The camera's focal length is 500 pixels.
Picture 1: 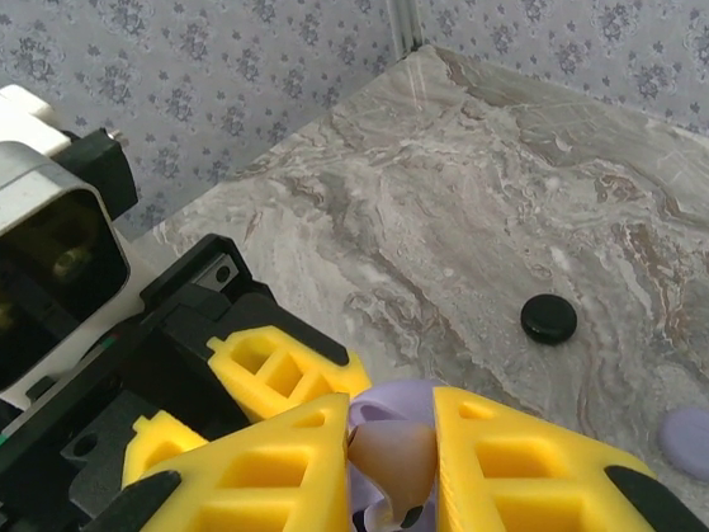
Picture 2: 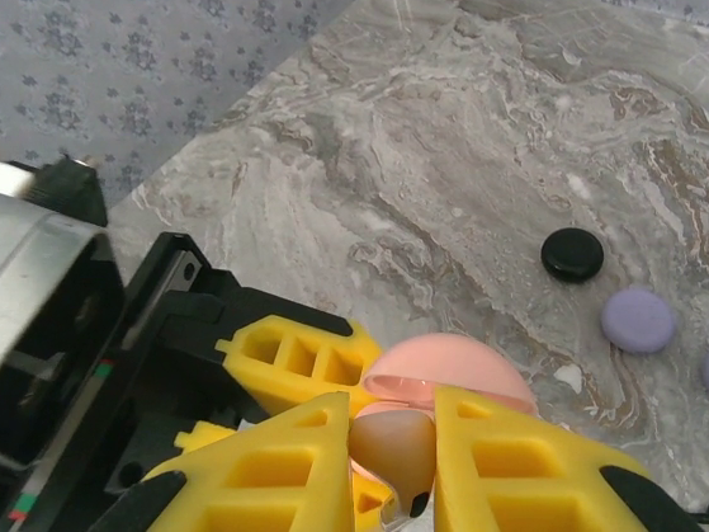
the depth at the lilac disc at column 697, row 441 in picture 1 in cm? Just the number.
35
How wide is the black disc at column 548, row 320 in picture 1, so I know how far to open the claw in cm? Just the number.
5
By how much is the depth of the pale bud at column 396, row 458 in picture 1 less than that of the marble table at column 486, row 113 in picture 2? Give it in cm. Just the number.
45
